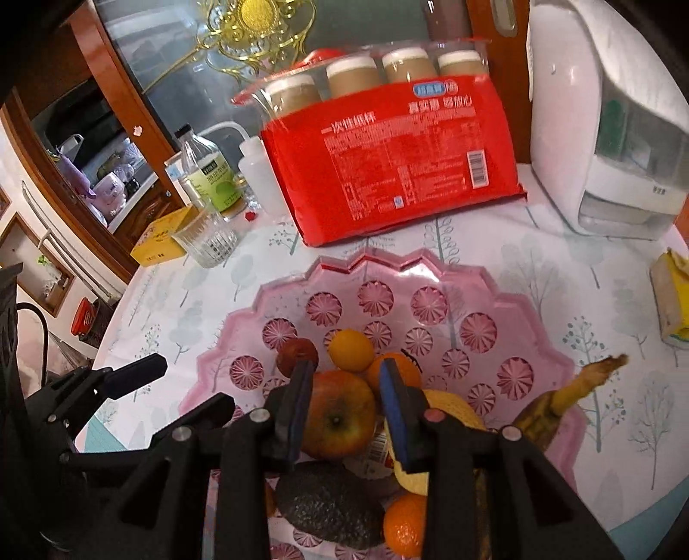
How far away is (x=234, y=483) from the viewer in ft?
0.158

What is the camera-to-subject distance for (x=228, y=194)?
0.408 m

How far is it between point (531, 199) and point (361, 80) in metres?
0.262

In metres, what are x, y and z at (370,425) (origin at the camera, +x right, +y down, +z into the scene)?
(0.017, 0.084, 0.156)

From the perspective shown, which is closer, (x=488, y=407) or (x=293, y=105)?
(x=488, y=407)

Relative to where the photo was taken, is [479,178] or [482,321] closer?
[482,321]

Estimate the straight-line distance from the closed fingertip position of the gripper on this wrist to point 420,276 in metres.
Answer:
0.096

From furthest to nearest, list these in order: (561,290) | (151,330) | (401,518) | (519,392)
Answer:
(151,330)
(561,290)
(519,392)
(401,518)

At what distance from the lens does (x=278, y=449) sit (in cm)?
6.7

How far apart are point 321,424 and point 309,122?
25.9cm

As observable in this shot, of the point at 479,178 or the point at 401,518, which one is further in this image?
the point at 479,178

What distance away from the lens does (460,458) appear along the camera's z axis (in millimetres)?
54

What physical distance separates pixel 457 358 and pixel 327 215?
193mm

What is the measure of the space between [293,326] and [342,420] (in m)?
0.093

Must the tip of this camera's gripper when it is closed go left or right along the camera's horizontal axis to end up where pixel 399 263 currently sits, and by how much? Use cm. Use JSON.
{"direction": "right", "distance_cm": 3.9}

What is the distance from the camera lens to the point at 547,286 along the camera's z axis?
21.0 cm

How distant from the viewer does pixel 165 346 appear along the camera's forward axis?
31.0cm

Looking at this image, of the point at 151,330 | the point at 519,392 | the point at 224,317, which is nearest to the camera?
the point at 519,392

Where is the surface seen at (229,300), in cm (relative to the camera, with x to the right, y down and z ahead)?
(-15.1, 0.5, 32.0)

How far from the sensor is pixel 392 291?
20.3cm

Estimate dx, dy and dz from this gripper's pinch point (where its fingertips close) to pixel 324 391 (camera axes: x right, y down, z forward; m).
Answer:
(-0.014, 0.024, 0.031)

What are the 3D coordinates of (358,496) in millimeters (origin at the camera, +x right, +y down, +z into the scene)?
(8, 121, 126)

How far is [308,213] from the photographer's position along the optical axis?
276mm

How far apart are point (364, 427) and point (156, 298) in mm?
426

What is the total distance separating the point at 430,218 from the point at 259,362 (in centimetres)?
25.0

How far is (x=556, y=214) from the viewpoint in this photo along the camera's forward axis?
24.9cm

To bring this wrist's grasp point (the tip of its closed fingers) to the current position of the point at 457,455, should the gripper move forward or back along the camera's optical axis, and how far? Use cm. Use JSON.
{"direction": "back", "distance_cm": 7.4}
